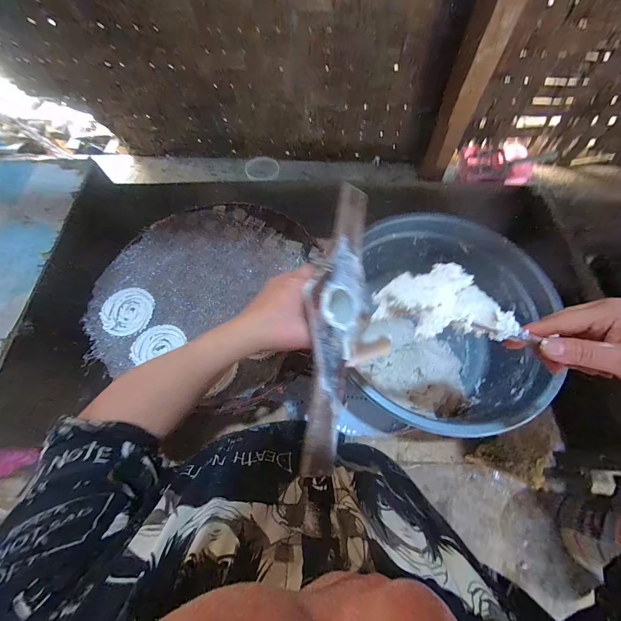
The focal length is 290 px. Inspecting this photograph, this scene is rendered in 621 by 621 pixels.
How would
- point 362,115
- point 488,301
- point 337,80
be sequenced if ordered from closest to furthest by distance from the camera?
1. point 488,301
2. point 337,80
3. point 362,115

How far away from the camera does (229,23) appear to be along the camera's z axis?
51.5 centimetres

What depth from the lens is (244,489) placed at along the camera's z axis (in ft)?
0.849

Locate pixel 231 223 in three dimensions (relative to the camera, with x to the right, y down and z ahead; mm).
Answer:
(-149, -164, 549)

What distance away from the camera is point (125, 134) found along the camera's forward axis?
0.752m

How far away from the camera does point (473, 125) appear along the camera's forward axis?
68.2 cm

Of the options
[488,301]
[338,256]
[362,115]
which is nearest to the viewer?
[488,301]

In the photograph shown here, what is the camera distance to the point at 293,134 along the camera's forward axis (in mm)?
710

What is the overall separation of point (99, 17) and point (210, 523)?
80.3 cm

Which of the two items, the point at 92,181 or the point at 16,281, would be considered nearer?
the point at 16,281

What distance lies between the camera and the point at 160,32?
53.3 cm

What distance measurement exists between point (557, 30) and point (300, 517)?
84.8 cm

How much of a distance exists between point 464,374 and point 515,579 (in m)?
1.029

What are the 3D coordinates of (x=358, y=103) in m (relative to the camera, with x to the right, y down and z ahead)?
(0.106, -0.456, 0.638)

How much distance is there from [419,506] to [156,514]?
23.6 cm

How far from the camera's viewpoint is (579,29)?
511mm

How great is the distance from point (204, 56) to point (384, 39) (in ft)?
1.135

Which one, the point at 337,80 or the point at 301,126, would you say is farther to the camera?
the point at 301,126

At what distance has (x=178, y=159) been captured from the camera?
78.4cm

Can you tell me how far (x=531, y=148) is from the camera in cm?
72.4

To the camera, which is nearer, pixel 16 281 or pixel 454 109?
pixel 16 281

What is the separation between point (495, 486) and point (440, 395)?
100.3 centimetres

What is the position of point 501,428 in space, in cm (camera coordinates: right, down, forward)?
(28.4, 17.4, 43.0)
